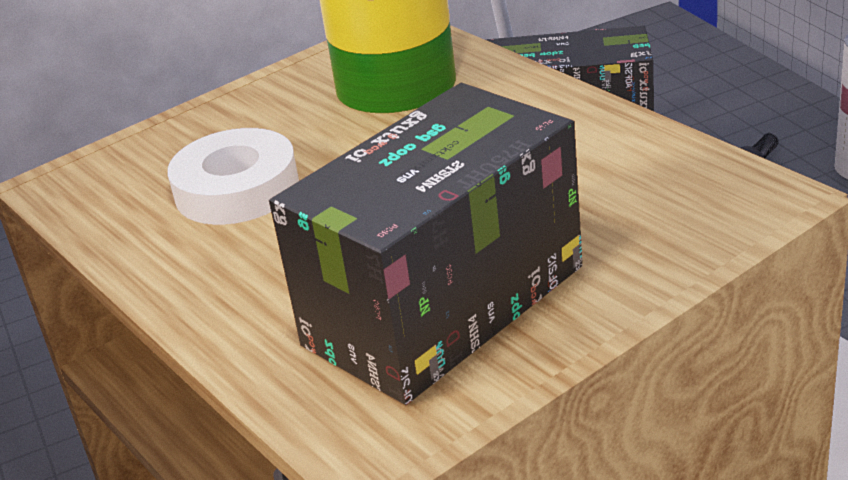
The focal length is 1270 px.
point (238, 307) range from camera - 62.2 cm
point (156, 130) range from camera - 78.2 cm
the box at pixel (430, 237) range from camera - 52.2 cm
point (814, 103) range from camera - 125.3 cm
